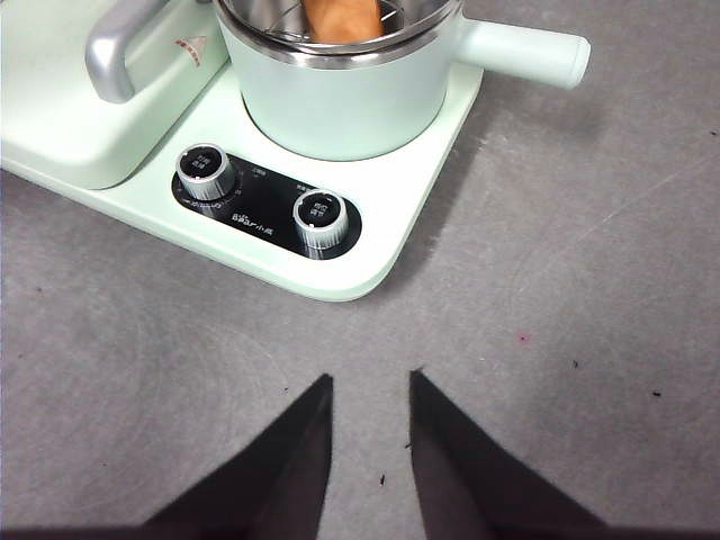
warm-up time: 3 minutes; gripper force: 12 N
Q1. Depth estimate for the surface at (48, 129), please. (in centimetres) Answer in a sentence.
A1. The surface at (48, 129) sits about 32.3 cm away.

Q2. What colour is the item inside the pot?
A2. The item inside the pot is orange.

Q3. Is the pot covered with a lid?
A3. No, the pot is open at the top.

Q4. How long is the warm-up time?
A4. The warm-up time is 3 minutes.

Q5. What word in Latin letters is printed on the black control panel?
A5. Bear

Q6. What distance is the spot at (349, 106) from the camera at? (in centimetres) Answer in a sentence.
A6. Its depth is about 31.0 cm.

